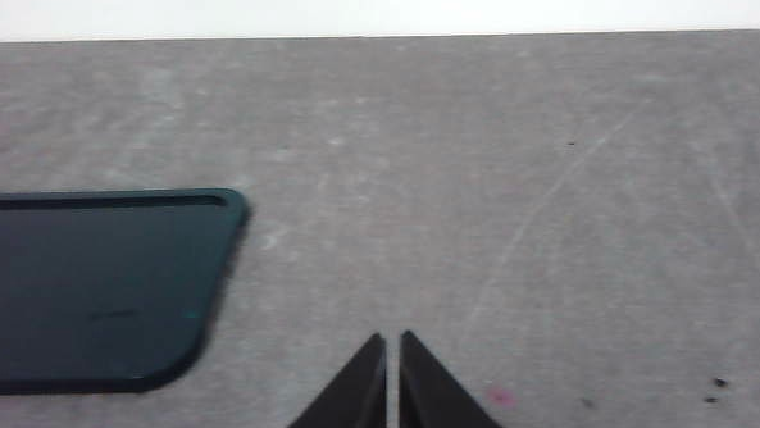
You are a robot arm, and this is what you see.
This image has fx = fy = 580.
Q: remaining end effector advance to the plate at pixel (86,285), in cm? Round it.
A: 18
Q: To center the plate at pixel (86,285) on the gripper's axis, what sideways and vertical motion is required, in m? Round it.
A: 0.16 left, 0.08 down
